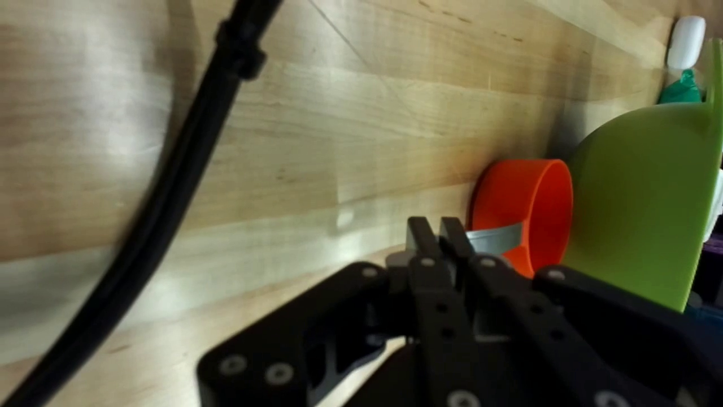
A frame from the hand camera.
<question>Find the distance between the spot at pixel (226, 91) and the camera.
A: 19 centimetres
B: 12 centimetres</question>
<answer>B</answer>
<question>Kindly provide the distance between the spot at pixel (226, 91) and the spot at pixel (145, 151).
A: 6 centimetres
B: 3 centimetres</question>
<answer>B</answer>
<question>Depth estimate for the spot at pixel (640, 59), please.
A: 29 centimetres
B: 44 centimetres</question>
<answer>B</answer>
<question>Guess how far the spot at pixel (279, 175) is from the lens.
A: 15 centimetres
B: 27 centimetres</question>
<answer>A</answer>
<question>Is the camera more than 12 centimetres away from the spot at pixel (399, 208)?
A: Yes
B: No</question>
<answer>A</answer>
<question>Along the viewing direction, how far away is the spot at pixel (104, 358)?
A: 18 centimetres
B: 12 centimetres
C: 26 centimetres</question>
<answer>B</answer>
